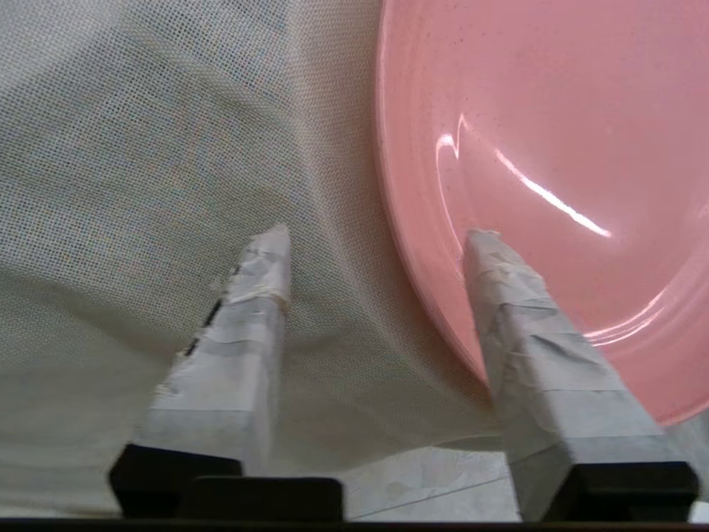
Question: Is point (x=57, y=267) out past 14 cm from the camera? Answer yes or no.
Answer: no

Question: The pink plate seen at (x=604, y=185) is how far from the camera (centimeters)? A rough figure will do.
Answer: approx. 16 cm

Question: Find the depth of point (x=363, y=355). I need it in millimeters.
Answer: approx. 139 mm

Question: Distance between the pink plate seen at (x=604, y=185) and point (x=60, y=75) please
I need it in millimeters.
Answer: approx. 156 mm

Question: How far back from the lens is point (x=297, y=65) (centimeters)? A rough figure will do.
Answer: approx. 11 cm

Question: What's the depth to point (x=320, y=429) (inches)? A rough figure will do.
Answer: approx. 7 in

